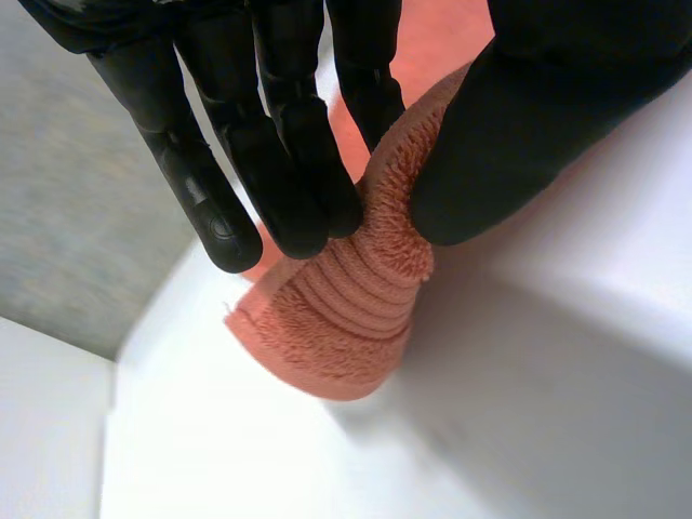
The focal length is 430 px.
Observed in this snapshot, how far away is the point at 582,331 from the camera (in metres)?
0.156

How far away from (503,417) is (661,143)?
0.130 meters

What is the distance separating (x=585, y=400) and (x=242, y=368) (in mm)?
245

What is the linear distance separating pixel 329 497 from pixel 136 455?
0.886 feet

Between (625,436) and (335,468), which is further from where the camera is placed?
(335,468)

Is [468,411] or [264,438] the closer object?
[468,411]

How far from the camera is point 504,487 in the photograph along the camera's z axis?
0.148 meters

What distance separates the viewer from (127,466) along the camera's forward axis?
0.388m

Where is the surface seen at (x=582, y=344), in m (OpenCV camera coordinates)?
(0.086, 0.030, 0.154)

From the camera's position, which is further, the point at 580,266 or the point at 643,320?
the point at 580,266

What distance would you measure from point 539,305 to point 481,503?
7.9cm

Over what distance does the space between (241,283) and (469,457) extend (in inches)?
12.08

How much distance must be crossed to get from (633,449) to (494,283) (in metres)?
0.084

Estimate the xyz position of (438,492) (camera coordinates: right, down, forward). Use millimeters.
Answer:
(35, 89, 163)

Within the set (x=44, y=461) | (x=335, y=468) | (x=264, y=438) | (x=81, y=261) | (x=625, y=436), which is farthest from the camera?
(x=81, y=261)

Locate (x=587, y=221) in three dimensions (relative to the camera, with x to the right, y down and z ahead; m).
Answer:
(0.102, -0.018, 0.179)

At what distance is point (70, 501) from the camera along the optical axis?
1.235ft

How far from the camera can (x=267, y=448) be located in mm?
251

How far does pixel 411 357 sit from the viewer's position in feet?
0.687

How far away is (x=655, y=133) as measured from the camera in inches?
7.00

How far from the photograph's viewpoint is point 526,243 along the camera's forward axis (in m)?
0.195

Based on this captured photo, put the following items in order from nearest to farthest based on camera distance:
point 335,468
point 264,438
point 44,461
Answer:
point 335,468
point 264,438
point 44,461

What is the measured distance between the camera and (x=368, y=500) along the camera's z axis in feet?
0.601
